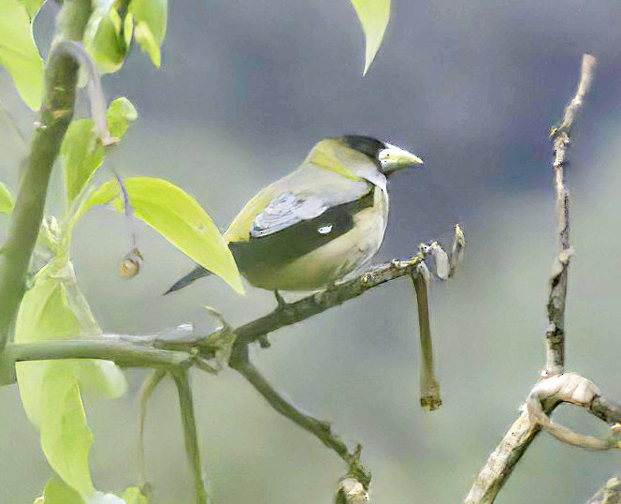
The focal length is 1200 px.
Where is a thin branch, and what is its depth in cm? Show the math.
Location: (564, 226)
Endpoints: (550, 375), (586, 54)
Apparent size = √((586 − 550)² + (375 − 54)²) = 323 px
True size ≈ 19.8 cm
Depth = focal length × true size / apparent size = 1200 × 19.8 / 323 = 73.6 cm
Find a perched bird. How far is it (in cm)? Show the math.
Location: (316, 217)
Endpoints: (166, 292), (408, 152)
Apparent size = √((408 − 166)² + (292 − 152)²) = 280 px
True size ≈ 16.9 cm
Depth = focal length × true size / apparent size = 1200 × 16.9 / 280 = 72.4 cm
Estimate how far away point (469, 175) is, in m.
0.750
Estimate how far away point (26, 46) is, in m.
0.646
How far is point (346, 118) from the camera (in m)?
0.750
